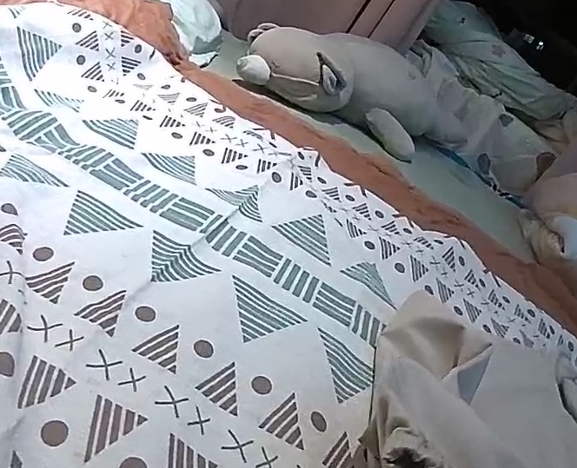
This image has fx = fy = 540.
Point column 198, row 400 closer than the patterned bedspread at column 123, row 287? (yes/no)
yes

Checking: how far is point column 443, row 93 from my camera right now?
Somewhere near 58.3 inches.

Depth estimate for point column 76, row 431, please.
9.1 inches, roughly.

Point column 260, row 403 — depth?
I'd estimate 12.4 inches.

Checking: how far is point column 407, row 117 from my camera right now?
46.3 inches or so.

